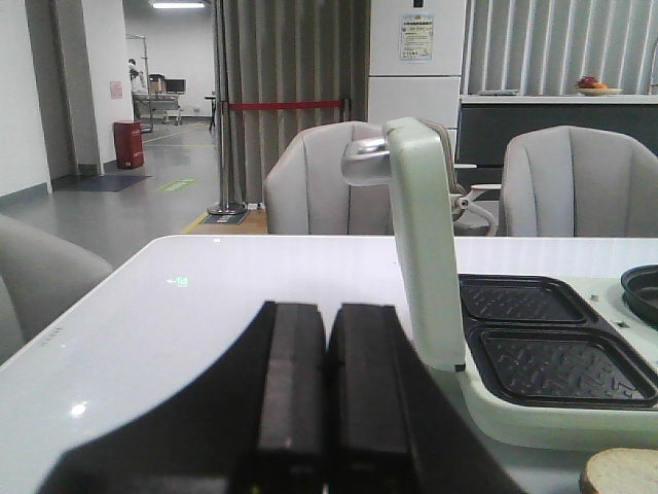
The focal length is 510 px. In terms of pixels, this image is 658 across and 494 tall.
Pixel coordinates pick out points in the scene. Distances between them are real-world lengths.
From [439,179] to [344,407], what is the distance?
0.254 meters

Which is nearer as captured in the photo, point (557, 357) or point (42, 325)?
point (557, 357)

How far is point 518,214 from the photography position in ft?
4.016

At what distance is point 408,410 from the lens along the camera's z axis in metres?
0.081

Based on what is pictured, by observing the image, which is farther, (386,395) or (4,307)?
(4,307)

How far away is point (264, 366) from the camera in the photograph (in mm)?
90

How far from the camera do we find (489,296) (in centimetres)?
54.8

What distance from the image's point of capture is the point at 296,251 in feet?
2.857

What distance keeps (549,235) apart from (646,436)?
98.7 centimetres

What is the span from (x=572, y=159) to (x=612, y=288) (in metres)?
0.815

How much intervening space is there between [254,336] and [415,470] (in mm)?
41

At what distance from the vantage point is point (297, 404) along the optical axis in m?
0.083

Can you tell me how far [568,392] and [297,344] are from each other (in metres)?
0.348

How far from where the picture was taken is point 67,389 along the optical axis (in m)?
0.485

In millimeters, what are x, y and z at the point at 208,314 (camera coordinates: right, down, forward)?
(-153, 111, 638)

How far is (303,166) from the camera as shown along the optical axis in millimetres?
1442

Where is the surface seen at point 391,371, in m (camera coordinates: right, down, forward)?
(0.011, 0.026, 0.090)

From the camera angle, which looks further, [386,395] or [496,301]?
[496,301]

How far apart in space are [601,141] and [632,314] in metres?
0.886

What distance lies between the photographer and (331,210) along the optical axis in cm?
148.0

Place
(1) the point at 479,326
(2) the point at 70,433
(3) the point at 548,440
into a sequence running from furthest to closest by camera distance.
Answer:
(1) the point at 479,326 → (2) the point at 70,433 → (3) the point at 548,440

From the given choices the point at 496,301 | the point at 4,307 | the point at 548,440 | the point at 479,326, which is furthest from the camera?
the point at 4,307

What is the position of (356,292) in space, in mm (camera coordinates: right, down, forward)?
(37, 92, 702)
